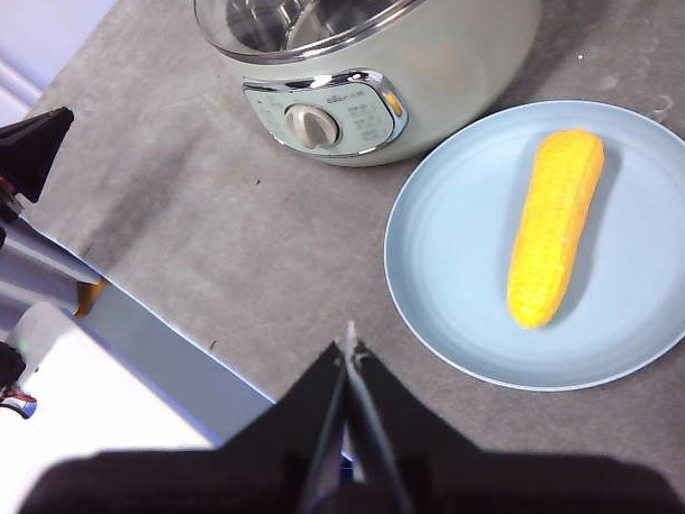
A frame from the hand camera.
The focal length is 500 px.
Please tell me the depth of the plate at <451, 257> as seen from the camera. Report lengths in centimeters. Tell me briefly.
It's about 35.7 centimeters away.
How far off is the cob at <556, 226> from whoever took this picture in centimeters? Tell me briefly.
About 29.8 centimeters.
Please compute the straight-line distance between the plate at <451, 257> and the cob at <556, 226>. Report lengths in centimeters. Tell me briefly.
7.9 centimeters
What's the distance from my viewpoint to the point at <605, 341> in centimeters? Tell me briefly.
That's 29.2 centimeters.
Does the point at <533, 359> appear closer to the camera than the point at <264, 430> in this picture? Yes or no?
no
